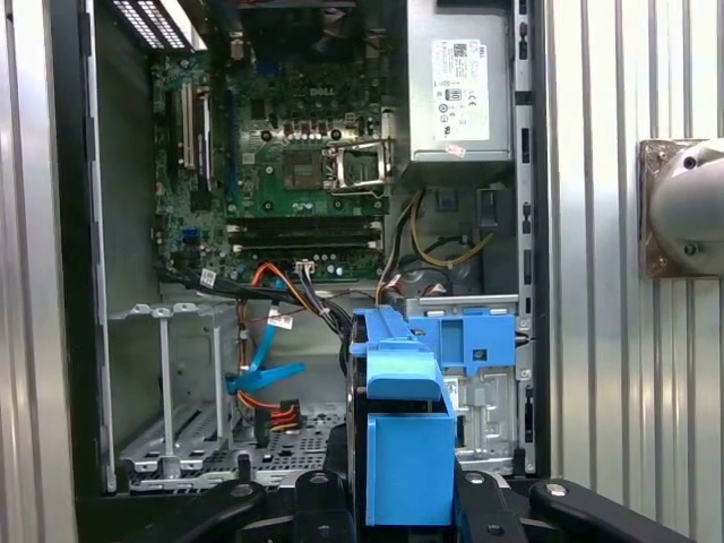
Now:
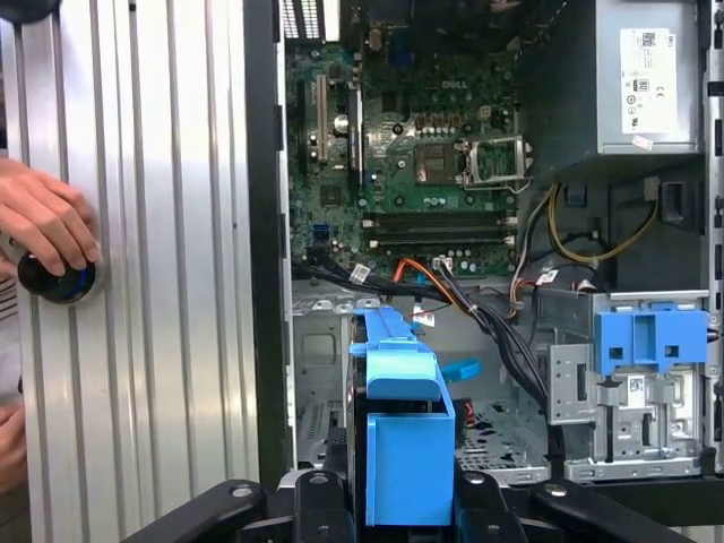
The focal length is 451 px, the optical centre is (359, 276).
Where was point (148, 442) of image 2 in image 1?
[29, 441]
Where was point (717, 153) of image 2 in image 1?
[525, 160]
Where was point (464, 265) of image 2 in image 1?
[330, 269]
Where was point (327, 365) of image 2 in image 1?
[203, 366]
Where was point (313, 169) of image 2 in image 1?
[183, 175]
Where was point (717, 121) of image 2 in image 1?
[524, 130]
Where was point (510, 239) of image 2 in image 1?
[373, 243]
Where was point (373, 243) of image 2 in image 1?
[236, 248]
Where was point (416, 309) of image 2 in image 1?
[272, 312]
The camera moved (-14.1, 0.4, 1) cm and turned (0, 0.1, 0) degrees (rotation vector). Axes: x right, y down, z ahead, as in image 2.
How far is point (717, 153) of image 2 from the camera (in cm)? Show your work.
In image 1: (525, 160)
Lens distortion: small
Without the rotation = (525, 160) rotated by (0, -0.1, 0) degrees = (524, 160)
Parallax in x = 524 − 717 = -193 px
Pixels from centre = 524 − 359 = 165 px
Depth = (focal length × move right − pixels from centre × move ahead) / parallax = (451 × (-14.1) − 165 × 1) / (-193) = (-6359.1 − 165) / (-193) = -6524.1 / (-193) = 33.8 cm
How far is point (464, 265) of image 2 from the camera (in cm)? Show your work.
In image 1: (330, 269)
Lens distortion: small
Without the rotation = (330, 269) rotated by (0, -0.1, 0) degrees = (329, 269)
Parallax in x = 329 − 464 = -135 px
Pixels from centre = 329 − 359 = -30 px
Depth = (focal length × move right − pixels from centre × move ahead) / parallax = (451 × (-14.1) − (-30) × 1) / (-135) = (-6359.1 − (-30)) / (-135) = -6329.1 / (-135) = 46.9 cm
